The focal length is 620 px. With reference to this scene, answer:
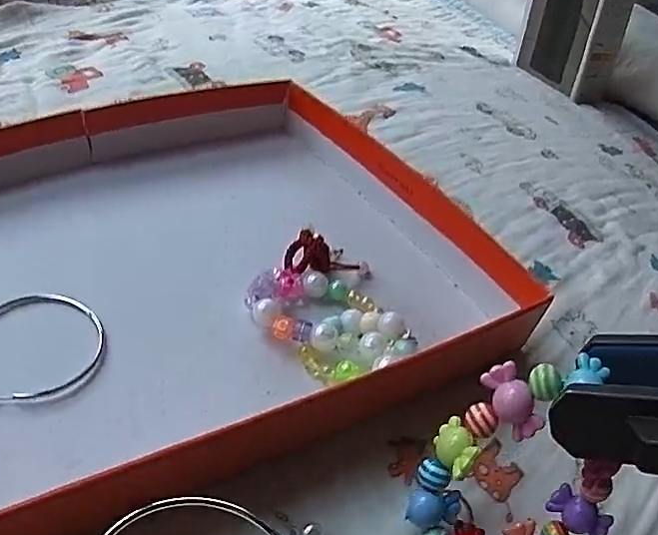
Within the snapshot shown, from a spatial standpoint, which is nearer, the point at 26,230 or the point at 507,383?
the point at 507,383

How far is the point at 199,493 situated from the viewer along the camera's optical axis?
0.546 ft

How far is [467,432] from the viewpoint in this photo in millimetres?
161

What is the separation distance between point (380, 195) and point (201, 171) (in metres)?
0.088

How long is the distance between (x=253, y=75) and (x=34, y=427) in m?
0.306

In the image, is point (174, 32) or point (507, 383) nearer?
point (507, 383)

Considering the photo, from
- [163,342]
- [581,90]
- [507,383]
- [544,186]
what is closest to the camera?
[507,383]

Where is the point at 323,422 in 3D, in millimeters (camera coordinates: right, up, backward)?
(-1, -47, -182)

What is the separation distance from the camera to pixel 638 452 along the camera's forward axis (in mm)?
122

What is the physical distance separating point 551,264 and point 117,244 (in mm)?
212

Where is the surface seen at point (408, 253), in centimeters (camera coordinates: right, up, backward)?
(3.7, 0.7, -28.0)

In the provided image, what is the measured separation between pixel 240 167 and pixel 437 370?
0.510 ft

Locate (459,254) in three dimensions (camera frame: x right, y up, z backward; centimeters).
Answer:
(5.7, 0.7, -26.7)

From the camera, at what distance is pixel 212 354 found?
0.209m

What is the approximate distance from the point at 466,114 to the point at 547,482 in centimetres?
30.1

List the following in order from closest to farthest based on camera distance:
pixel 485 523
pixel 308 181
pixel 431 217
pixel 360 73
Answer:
pixel 485 523, pixel 431 217, pixel 308 181, pixel 360 73

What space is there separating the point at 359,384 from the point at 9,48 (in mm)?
378

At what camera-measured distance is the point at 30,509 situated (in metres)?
0.123

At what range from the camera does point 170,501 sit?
15.9cm

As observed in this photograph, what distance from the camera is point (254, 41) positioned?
462 millimetres

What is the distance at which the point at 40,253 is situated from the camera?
0.763 ft

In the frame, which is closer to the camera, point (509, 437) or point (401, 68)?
point (509, 437)

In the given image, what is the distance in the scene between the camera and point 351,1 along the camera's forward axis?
58.8 centimetres
